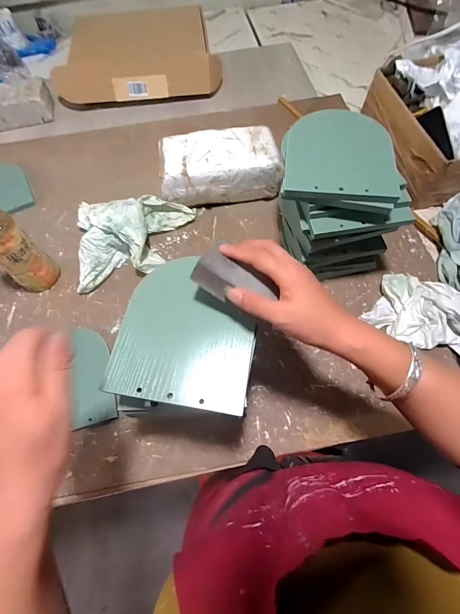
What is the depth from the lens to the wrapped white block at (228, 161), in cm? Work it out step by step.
Opposite edges: (160, 171), (282, 161)
Physical size across the view: about 25.7 cm
Size in pixels = sqrt((282 - 160)^2 + (171 - 161)^2) = 122 px
Focal length: about 300 px
Depth = focal length * physical size / size in pixels = 300 * 25.7 / 122 = 63.2 cm
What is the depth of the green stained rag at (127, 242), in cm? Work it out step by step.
Opposite edges: (77, 215), (196, 215)
Physical size across the view: about 23.3 cm
Size in pixels = 196 - 77 = 119 px
Depth = focal length * physical size / size in pixels = 300 * 23.3 / 119 = 58.7 cm
